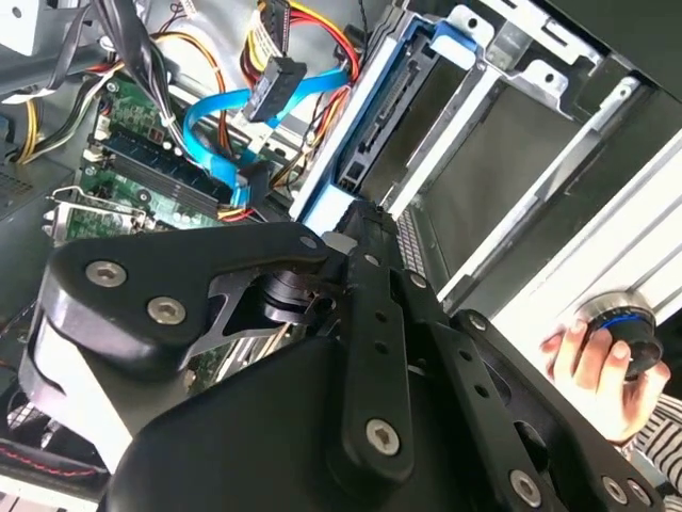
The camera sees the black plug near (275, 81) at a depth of 13.5cm.
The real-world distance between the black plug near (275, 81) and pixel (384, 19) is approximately 14.9cm.
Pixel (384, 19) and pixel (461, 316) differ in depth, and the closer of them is pixel (461, 316).
